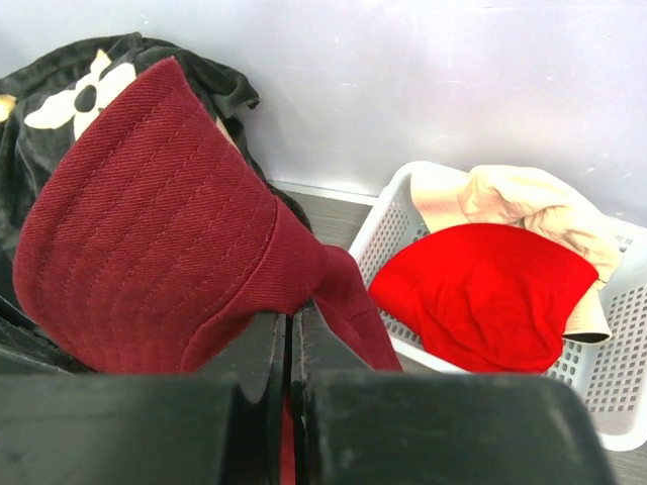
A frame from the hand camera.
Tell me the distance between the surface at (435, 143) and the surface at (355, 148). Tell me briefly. Somewhere around 11.6 cm.
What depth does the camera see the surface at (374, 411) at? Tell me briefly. Somewhere near 3.3 cm.
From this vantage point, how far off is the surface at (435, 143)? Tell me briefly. The camera is 60.6 cm from the surface at (435, 143).
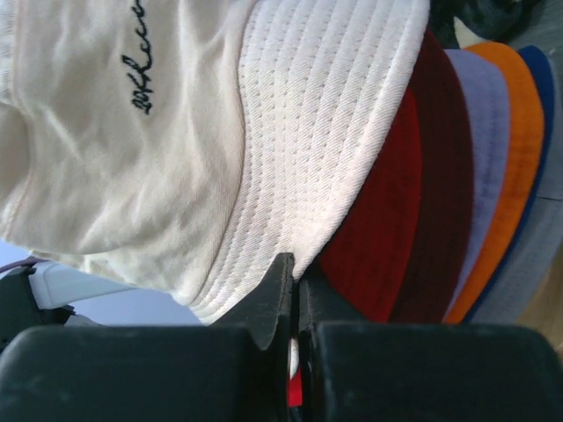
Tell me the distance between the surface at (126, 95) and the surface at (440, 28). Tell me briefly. Somewhere around 34.9 cm.
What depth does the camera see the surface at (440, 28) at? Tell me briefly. Somewhere near 38.5 cm.
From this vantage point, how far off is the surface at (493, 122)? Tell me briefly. The camera is 16.6 cm from the surface at (493, 122).
